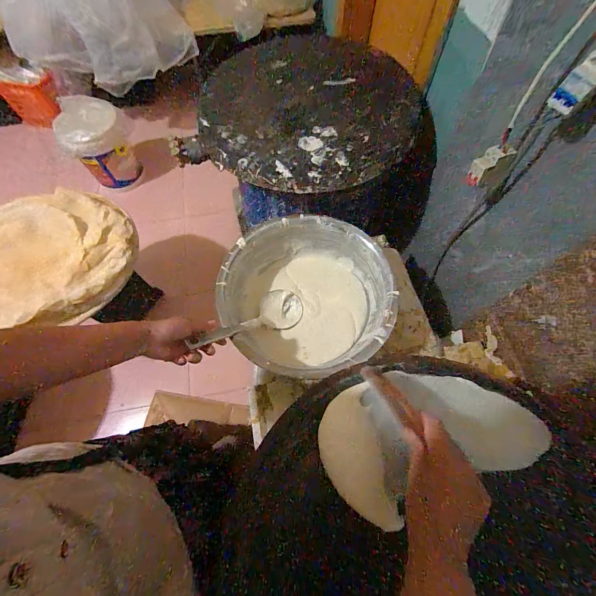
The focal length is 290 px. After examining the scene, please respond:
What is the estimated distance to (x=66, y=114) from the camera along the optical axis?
4.899ft

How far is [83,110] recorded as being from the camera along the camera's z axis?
1496 millimetres

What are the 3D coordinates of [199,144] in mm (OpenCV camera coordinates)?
(-272, -427, 817)

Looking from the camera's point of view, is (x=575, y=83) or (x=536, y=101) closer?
(x=575, y=83)

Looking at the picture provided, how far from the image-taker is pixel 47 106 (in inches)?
69.95

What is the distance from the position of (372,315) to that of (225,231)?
1291 millimetres

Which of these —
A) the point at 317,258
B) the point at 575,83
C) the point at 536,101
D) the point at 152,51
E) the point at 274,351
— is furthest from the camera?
the point at 152,51

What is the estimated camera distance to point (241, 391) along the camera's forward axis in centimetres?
126.2

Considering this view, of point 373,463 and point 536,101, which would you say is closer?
point 373,463

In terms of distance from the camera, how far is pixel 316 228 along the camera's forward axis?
0.794 m

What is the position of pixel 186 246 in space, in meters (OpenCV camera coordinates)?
(-0.647, -0.302, 1.709)

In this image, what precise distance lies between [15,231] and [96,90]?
1112mm

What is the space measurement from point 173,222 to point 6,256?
2.801 ft

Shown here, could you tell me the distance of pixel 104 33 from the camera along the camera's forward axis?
150.2 cm

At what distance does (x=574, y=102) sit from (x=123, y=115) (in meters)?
1.862

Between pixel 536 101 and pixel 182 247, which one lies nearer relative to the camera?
pixel 536 101

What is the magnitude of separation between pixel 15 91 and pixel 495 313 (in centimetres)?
264.3

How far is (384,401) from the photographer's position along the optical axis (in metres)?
0.434

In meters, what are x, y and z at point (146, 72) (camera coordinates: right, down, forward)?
(-0.798, -1.185, 1.550)

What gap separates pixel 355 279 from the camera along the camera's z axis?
0.824m

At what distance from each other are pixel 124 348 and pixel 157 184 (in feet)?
5.543

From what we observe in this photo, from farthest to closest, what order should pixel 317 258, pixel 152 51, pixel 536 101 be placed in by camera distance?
pixel 152 51 → pixel 317 258 → pixel 536 101

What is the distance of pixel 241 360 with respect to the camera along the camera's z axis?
1.313m
